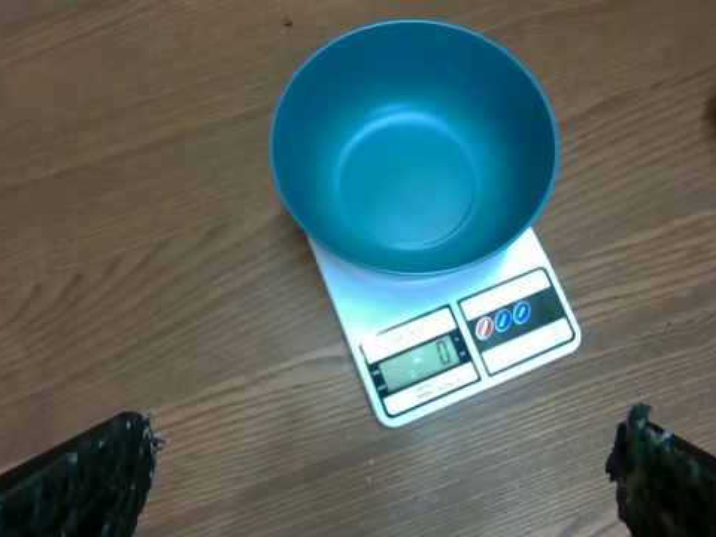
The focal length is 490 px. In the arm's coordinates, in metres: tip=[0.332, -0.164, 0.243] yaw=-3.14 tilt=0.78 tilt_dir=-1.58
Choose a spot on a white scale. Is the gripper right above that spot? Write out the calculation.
White scale: pixel (431, 358)
Going straight down, the gripper lands at: (382, 433)
Gap right in the image: about 0.032 m
Gap up in the image: about 0.048 m
Image right, in the arm's axes = (cos(yaw), sin(yaw)) = (cos(-3.14), sin(-3.14)) = (-1.000, -0.002)
Image up, in the arm's axes = (-sin(yaw), cos(yaw)) = (0.002, -1.000)
Move = gap right * image right + gap up * image up = 0.032 * (-1.000, -0.002) + 0.048 * (0.002, -1.000) = (-0.032, -0.048) m
Goal = tip + move = (0.332, -0.164) + (-0.032, -0.048) = (0.300, -0.212) m
Length of the move = sqrt((-0.032)^2 + (-0.048)^2) = 0.058 m
Lined up (within 0.02 m)? 0.058 >= 0.02, so no
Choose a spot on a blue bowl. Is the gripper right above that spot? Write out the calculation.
Blue bowl: pixel (412, 142)
Going straight down, the gripper lands at: (382, 433)
Gap right in the image: about 0.018 m
Gap up in the image: about 0.202 m
Image right, in the arm's axes = (cos(yaw), sin(yaw)) = (cos(-3.14), sin(-3.14)) = (-1.000, -0.002)
Image up, in the arm's axes = (-sin(yaw), cos(yaw)) = (0.002, -1.000)
Move = gap right * image right + gap up * image up = 0.018 * (-1.000, -0.002) + 0.202 * (0.002, -1.000) = (-0.018, -0.202) m
Goal = tip + move = (0.332, -0.164) + (-0.018, -0.202) = (0.314, -0.366) m
Length of the move = sqrt((-0.018)^2 + (-0.202)^2) = 0.203 m
Lined up (within 0.02 m)? 0.203 >= 0.02, so no
